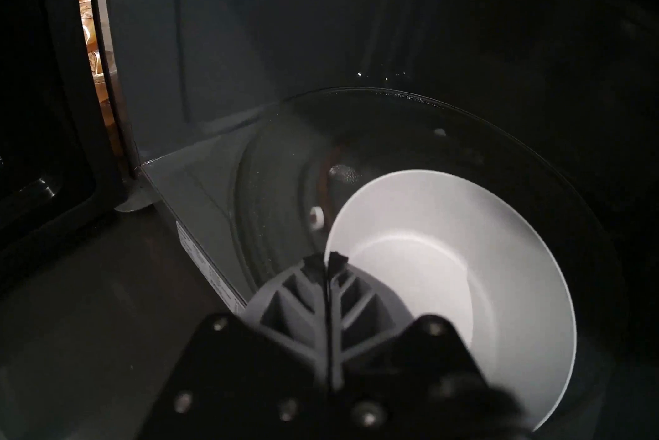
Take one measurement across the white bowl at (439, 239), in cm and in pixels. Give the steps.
Real span ≈ 12.9 cm
Opposite edges: (361, 187), (574, 359)
Span in the image = √((574 - 361)² + (359 - 187)²) = 274 px
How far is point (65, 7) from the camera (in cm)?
12.6
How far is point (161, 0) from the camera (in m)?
0.161
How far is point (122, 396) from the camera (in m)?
0.148
